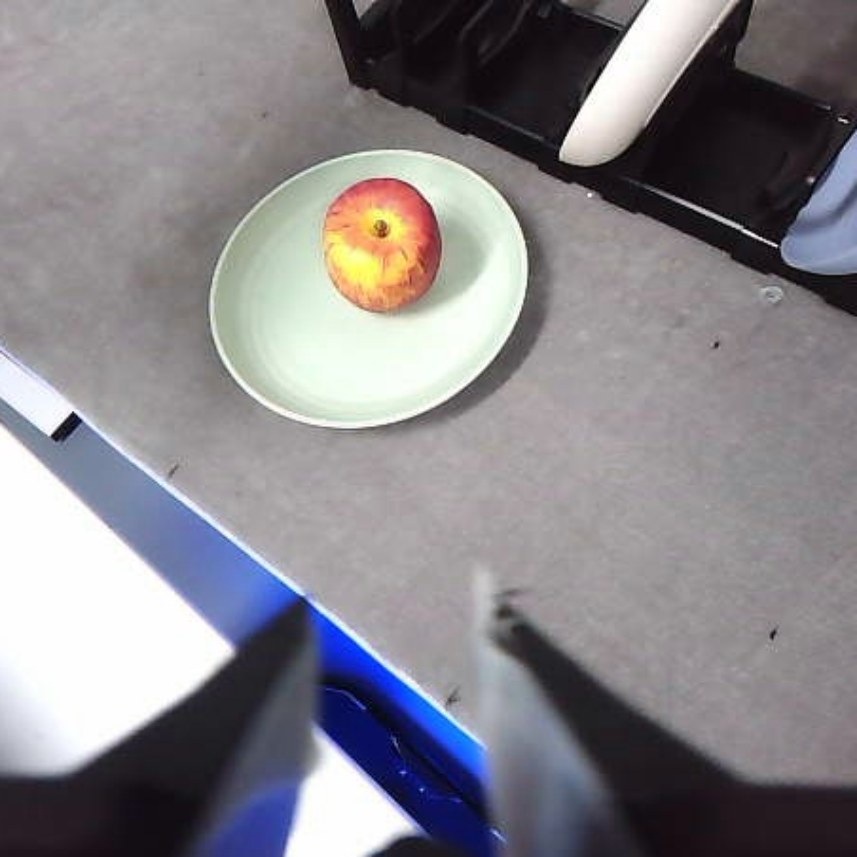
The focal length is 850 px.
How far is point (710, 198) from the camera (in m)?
0.519
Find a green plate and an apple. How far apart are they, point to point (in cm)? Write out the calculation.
Green plate: pixel (325, 361), depth ≈ 52.4 cm
Apple: pixel (380, 226), depth ≈ 47.9 cm
Gap across the image ≈ 7.9 cm
Depth gap = 52.4 − 47.9 = 4.5 cm
Total distance = √(gap across the image² + depth gap²) = √(7.9² + 4.5²) = 9.1 cm
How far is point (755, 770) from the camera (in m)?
0.404
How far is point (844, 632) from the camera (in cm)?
41.9
